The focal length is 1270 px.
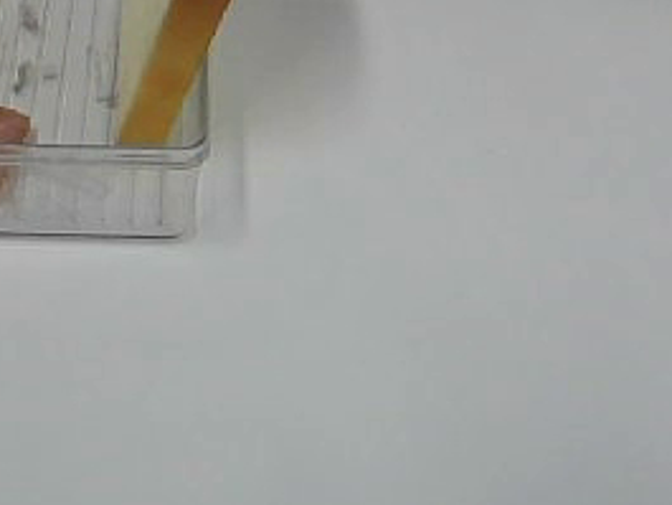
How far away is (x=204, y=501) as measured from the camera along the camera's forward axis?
39.6cm

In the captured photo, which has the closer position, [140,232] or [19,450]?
[19,450]

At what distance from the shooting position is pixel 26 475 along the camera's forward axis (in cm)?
39.5

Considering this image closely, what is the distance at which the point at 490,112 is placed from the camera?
0.536m

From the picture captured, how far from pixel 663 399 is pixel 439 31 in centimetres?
20.2

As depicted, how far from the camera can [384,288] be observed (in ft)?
1.529

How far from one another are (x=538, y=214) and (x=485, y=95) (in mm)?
69

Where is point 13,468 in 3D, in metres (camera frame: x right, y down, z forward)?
(-0.103, 0.069, 0.397)

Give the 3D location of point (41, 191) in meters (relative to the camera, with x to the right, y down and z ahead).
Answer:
(-0.106, -0.023, 0.453)

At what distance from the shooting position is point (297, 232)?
0.480 meters

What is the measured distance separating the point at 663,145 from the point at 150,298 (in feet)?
0.715

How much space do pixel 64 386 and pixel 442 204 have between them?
0.165m

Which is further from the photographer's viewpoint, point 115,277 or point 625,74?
point 625,74

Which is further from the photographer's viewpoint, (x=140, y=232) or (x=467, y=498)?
(x=140, y=232)

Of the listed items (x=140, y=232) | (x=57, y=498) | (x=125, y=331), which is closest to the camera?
(x=57, y=498)

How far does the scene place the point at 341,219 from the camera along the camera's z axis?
487mm

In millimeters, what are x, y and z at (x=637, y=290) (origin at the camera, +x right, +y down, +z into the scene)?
(107, 14, 477)

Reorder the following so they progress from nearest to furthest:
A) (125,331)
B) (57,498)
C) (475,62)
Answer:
(57,498) → (125,331) → (475,62)

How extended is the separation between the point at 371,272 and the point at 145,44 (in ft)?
0.394

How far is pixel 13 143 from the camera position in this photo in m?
0.474

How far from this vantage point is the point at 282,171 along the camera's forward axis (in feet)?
1.646

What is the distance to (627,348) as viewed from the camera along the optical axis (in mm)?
457

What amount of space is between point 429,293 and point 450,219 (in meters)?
0.038
